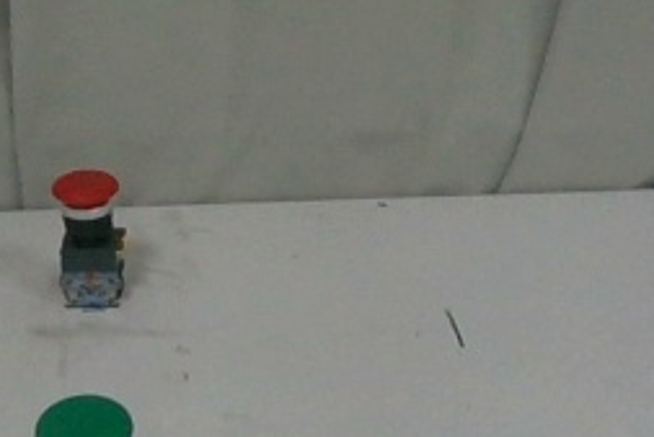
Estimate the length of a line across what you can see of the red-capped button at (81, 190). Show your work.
Real size: about 3.7 cm
Endpoints: (52, 190), (117, 190)
Size in pixels = 117 - 52 = 65 px
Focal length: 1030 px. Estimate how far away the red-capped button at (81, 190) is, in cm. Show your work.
Depth = focal length * real size / size in pixels = 1030 * 3.7 / 65 = 58.6 cm
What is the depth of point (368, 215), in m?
0.70
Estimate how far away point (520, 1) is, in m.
0.64
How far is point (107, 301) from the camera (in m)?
0.61
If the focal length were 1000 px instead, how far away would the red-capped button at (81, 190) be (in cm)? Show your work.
Depth = focal length * real size / size in pixels = 1000 * 3.7 / 65 = 56.9 cm
